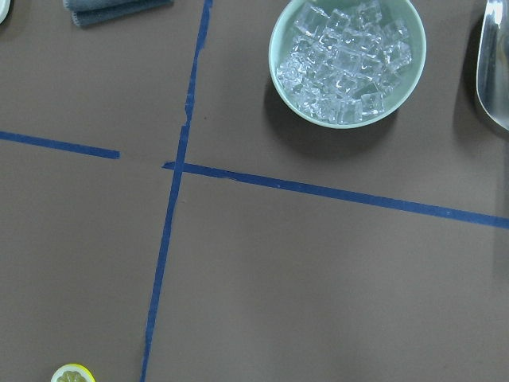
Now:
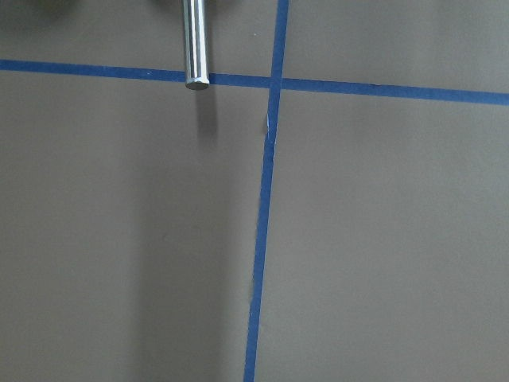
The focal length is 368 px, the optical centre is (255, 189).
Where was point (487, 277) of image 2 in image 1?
out of view
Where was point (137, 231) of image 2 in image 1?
[419, 359]
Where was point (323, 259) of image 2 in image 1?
out of view
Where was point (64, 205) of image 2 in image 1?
[347, 324]
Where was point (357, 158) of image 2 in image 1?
out of view
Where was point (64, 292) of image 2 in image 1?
out of view
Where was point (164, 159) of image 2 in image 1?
[454, 294]
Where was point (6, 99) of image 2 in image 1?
[302, 219]
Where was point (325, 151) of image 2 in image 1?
out of view
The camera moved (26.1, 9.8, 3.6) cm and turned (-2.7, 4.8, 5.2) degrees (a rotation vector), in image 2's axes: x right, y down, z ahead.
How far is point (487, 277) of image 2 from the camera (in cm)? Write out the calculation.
Same point in image 1: out of view, so can't triangulate
Depth by eye ≈ 33.3 cm
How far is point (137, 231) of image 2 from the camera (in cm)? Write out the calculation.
Same point in image 1: (419, 359)
Lens distortion: small
Without the rotation = (419, 359) rotated by (2.7, -4.8, -5.2) degrees = (394, 320)
Shift in x = 394 - 137 = 257 px
Pixels from centre = 394 - 255 = 139 px
Depth = (focal length * move right - pixels from centre * move ahead) / shift = (368 * 26.1 - 139 * 3.6) / 257 = (9604.8 - 500.4) / 257 = 9104.4 / 257 = 35.4 cm
